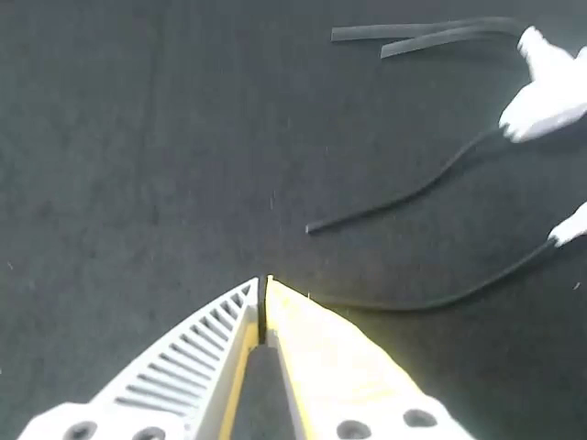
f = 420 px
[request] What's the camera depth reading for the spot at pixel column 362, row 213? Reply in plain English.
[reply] The spot at pixel column 362, row 213 is at a depth of 226 millimeters.
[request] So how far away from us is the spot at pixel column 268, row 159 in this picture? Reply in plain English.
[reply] The scene depth at the spot at pixel column 268, row 159 is 245 millimeters.
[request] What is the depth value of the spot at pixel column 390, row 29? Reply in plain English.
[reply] From the lens, the spot at pixel column 390, row 29 is about 288 millimeters away.
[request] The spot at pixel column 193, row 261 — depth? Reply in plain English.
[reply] The spot at pixel column 193, row 261 has a depth from the camera of 218 millimeters.
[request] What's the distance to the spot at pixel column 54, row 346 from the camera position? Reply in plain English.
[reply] The depth of the spot at pixel column 54, row 346 is 202 millimeters.
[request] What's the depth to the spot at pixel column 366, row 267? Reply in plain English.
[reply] From the lens, the spot at pixel column 366, row 267 is about 211 millimeters away.
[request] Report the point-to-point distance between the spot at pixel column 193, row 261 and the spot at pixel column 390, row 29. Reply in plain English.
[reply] The spot at pixel column 193, row 261 and the spot at pixel column 390, row 29 are 206 millimeters apart.
